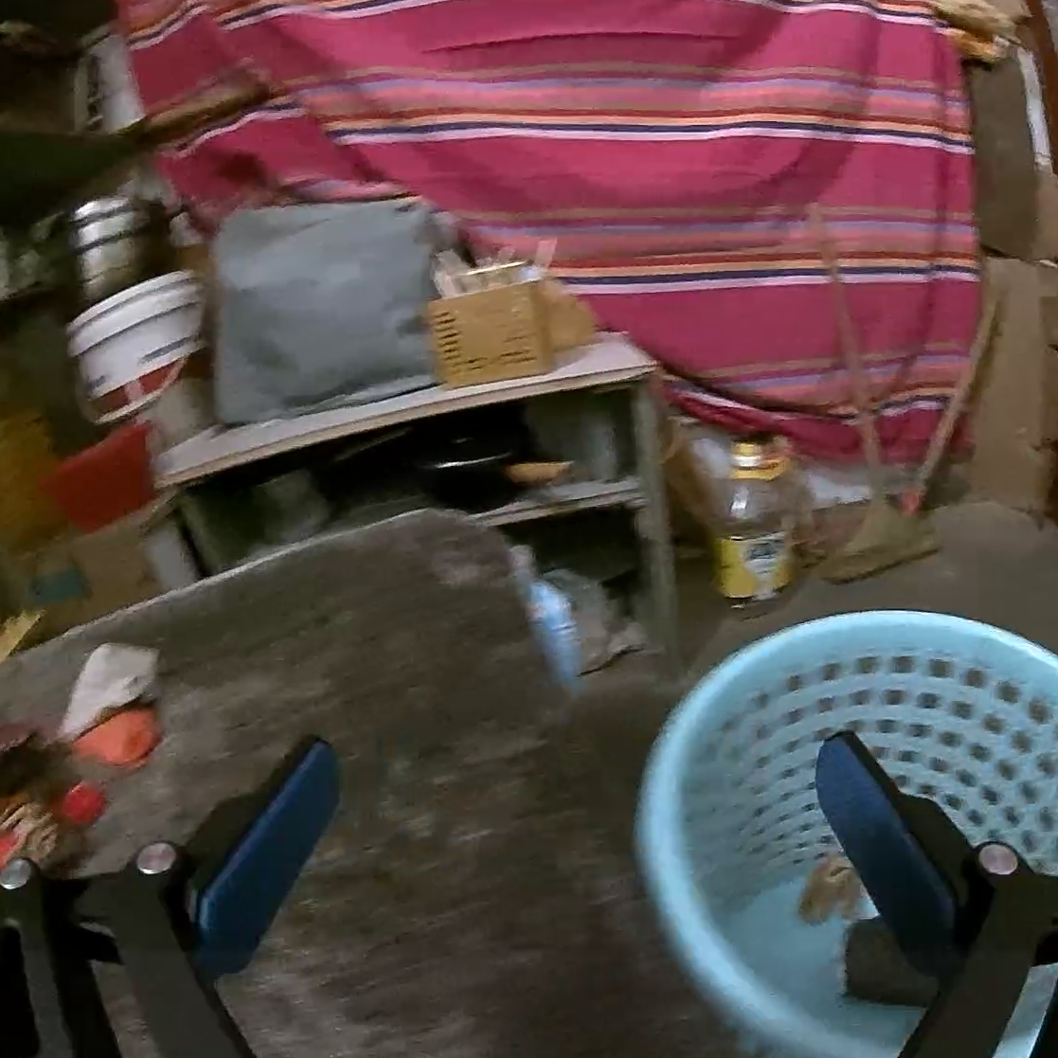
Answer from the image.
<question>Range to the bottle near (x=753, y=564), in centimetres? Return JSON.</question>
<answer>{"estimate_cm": 108.2}</answer>
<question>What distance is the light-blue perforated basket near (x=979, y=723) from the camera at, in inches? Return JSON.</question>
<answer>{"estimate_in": 11.0}</answer>
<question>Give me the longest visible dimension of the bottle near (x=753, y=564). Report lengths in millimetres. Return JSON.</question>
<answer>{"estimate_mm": 324}</answer>
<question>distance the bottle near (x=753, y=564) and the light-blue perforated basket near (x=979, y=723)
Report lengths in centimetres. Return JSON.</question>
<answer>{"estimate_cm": 81.5}</answer>
